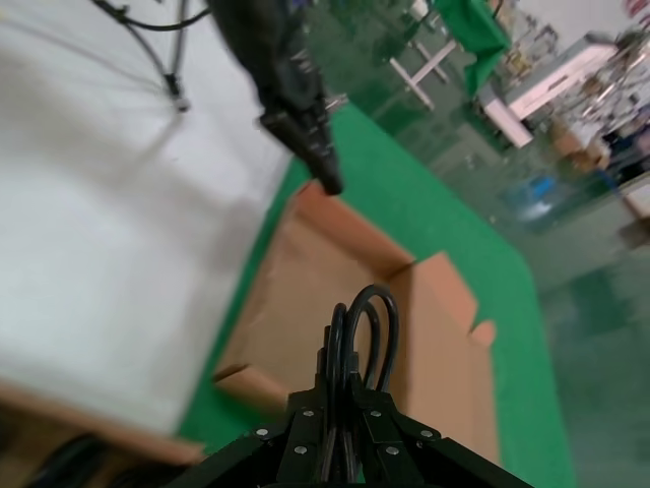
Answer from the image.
1. Distance of the surface at column 198, row 422 from the lens in centimeters?
31.9
2. Estimate the distance between the camera and the surface at column 463, row 205. In centimeters, please.
79.4
3. When you look at this photo, can you tell me which of the two, the surface at column 165, row 458 or the surface at column 417, row 252, is positioned farther away from the camera that took it?
surface at column 417, row 252
4. Find the distance between the surface at column 248, row 149 and the camera. In centimeters, please.
53.0
5. For this image, determine the depth of the surface at column 200, row 36. In centimeters, please.
58.8
6. How far are the surface at column 248, row 149 and the surface at column 165, row 458 from each other in centimeters?
38.1
